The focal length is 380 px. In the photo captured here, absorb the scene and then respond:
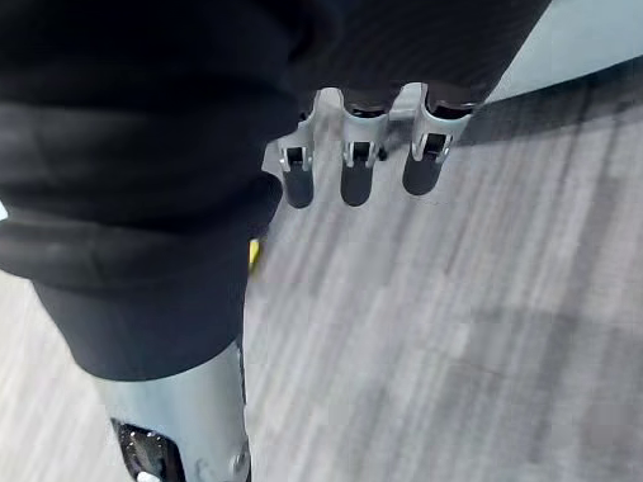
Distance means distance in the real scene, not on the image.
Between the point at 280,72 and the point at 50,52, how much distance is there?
25 mm

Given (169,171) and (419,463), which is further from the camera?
(419,463)

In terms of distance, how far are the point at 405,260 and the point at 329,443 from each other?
1.189 feet

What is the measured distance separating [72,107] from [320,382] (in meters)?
0.745

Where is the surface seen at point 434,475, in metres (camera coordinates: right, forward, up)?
(0.166, 0.542, -0.343)

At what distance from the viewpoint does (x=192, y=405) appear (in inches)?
2.41

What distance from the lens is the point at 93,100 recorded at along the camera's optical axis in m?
0.039

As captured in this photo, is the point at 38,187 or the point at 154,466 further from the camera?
the point at 154,466

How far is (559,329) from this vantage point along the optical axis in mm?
544

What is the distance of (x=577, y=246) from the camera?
0.581 m

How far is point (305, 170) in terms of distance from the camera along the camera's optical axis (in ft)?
0.625

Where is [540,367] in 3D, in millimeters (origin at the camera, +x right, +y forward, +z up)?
(302, 534, -175)

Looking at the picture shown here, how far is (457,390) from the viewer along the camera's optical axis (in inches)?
22.67

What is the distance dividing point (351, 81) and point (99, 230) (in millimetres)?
53

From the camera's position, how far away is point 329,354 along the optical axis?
0.739m

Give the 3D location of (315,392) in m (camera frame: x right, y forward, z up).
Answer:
(-0.012, 0.721, -0.295)

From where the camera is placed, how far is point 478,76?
0.262 ft

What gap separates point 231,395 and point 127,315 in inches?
1.07

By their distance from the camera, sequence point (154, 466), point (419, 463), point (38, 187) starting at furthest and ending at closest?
point (419, 463) → point (154, 466) → point (38, 187)

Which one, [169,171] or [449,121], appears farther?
[449,121]

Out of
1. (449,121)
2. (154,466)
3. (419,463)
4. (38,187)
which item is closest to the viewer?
(38,187)

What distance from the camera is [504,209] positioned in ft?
2.178

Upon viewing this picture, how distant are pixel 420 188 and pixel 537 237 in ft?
1.529
